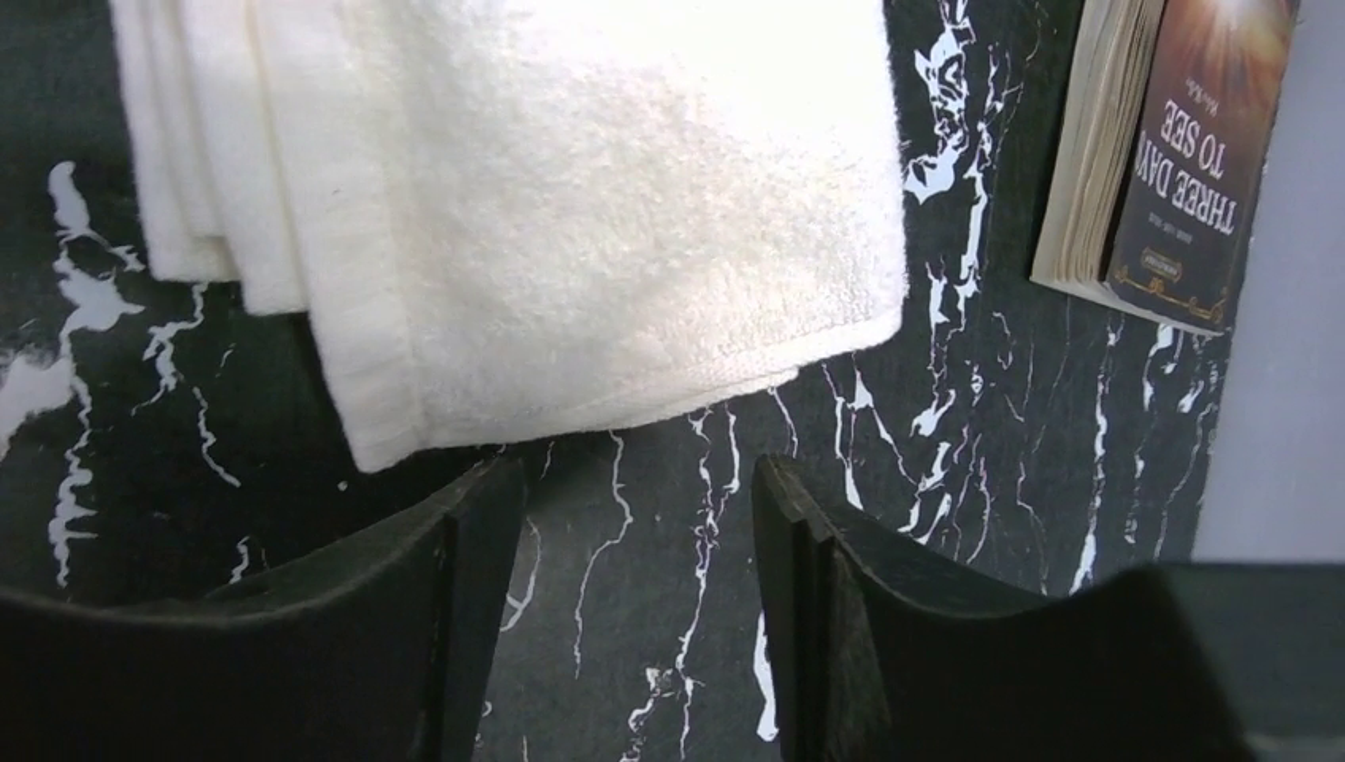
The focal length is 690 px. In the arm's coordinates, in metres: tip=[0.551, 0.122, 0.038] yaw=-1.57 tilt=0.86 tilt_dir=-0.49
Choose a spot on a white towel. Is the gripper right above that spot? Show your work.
White towel: pixel (595, 173)
Going straight down, the gripper lands at: (598, 449)
Error right in the picture ≈ -0.017 m
Error up in the picture ≈ 0.057 m
Picture right, in the arm's axes = (cos(yaw), sin(yaw)) = (cos(-1.57), sin(-1.57)) = (0.001, -1.000)
Picture up, in the arm's axes = (-sin(yaw), cos(yaw)) = (1.000, 0.001)
Move = error right × picture right + error up × picture up = -0.017 × (0.001, -1.000) + 0.057 × (1.000, 0.001) = (0.057, 0.017) m
Target = tip + move = (0.551, 0.122) + (0.057, 0.017) = (0.608, 0.139) m
Distance to move = √(0.057² + 0.017²) = 0.059 m
Lined up (within 0.02 m)? 0.059 ≥ 0.02, so no
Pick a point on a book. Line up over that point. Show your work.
Book: pixel (1179, 59)
Going straight down, the gripper lands at: (598, 449)
Error right in the picture ≈ 0.227 m
Error up in the picture ≈ 0.122 m
Picture right, in the arm's axes = (cos(yaw), sin(yaw)) = (cos(-1.57), sin(-1.57)) = (0.001, -1.000)
Picture up, in the arm's axes = (-sin(yaw), cos(yaw)) = (1.000, 0.001)
Move = error right × picture right + error up × picture up = 0.227 × (0.001, -1.000) + 0.122 × (1.000, 0.001) = (0.122, -0.227) m
Target = tip + move = (0.551, 0.122) + (0.122, -0.227) = (0.673, -0.105) m
Distance to move = √(0.122² + (-0.227)²) = 0.258 m
Lined up before the move (within 0.02 m)? 0.258 ≥ 0.02, so no
